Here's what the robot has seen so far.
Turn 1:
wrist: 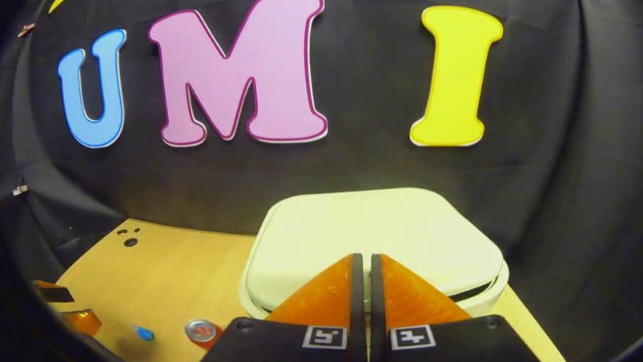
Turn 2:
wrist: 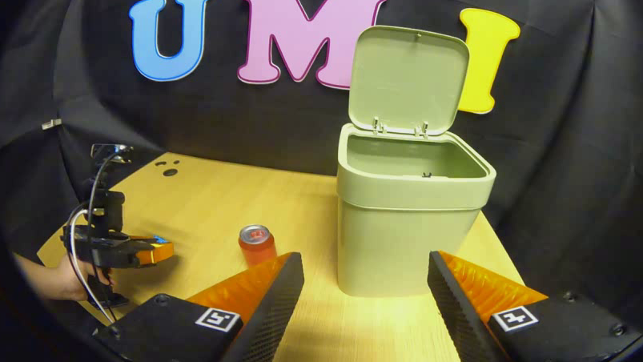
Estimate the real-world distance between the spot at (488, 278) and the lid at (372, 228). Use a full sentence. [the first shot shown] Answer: distance from the spot at (488, 278) to the lid at (372, 228) is roughly 11.6 cm
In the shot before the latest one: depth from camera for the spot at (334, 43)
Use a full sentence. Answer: Measured from the camera, the spot at (334, 43) is 36.5 cm away.
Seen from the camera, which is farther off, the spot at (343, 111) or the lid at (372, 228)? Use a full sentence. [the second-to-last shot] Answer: In terms of distance to the camera, between the spot at (343, 111) and the lid at (372, 228) the larger belongs to the spot at (343, 111).
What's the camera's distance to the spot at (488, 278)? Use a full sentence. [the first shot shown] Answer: Seen from the camera, the spot at (488, 278) lies at a depth of 14.3 cm.
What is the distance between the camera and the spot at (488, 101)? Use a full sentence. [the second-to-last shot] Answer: The distance from the camera to the spot at (488, 101) is 39.7 cm.
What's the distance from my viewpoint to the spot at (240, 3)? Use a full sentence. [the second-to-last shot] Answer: As far as I can tell, the spot at (240, 3) is 32.5 cm from the camera.
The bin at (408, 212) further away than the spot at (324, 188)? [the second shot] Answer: No
